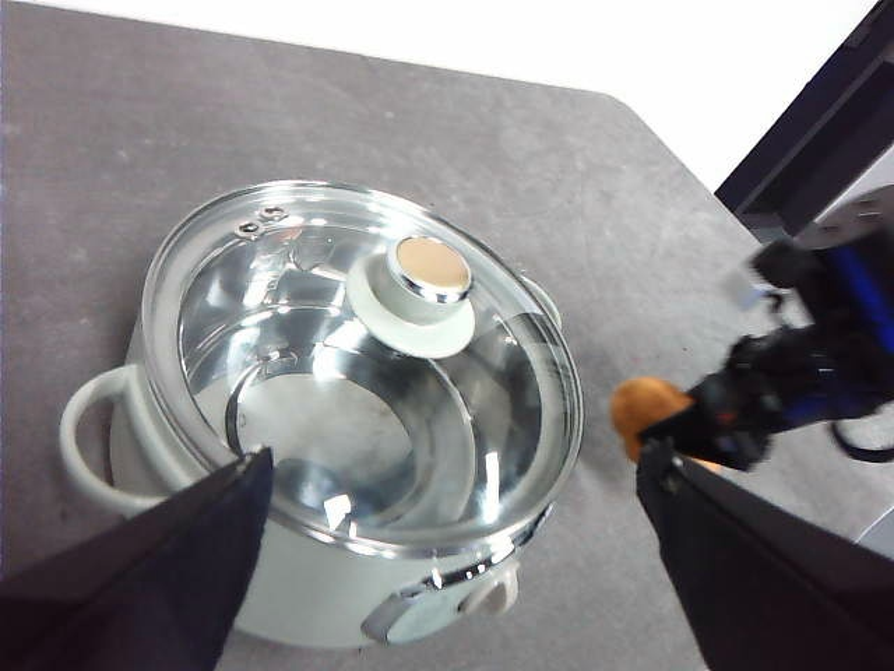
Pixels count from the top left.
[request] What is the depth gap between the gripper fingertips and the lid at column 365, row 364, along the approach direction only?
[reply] 0.290 m
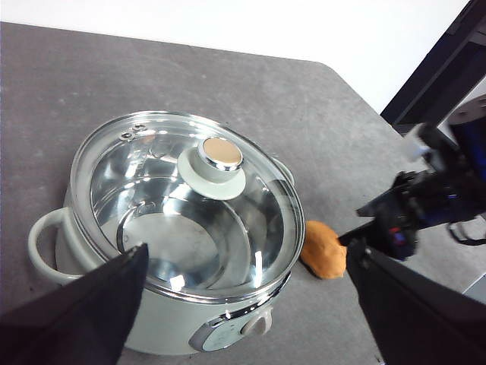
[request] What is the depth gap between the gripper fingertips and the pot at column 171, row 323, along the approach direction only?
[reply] 0.121 m
